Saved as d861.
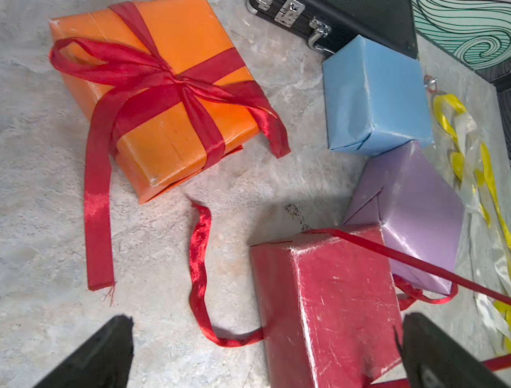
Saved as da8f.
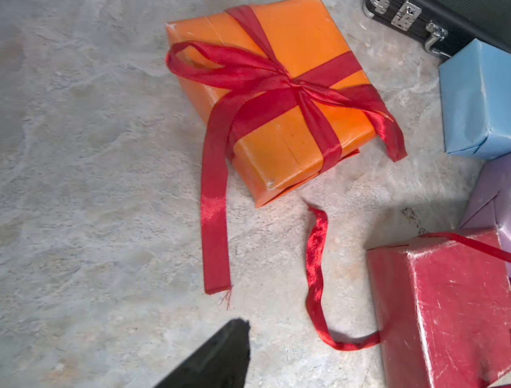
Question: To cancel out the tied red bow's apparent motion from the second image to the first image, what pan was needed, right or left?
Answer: left

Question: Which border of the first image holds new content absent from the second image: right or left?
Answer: right

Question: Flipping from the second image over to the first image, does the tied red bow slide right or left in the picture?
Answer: left

